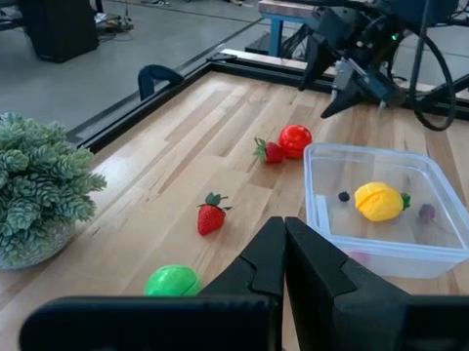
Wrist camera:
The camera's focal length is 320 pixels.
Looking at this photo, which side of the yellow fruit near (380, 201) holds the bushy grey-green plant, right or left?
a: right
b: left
b
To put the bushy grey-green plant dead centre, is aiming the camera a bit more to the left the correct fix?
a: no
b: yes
b
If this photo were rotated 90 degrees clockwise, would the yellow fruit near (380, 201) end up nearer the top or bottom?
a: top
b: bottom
b
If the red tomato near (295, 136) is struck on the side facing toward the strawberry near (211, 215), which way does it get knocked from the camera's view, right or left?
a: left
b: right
b
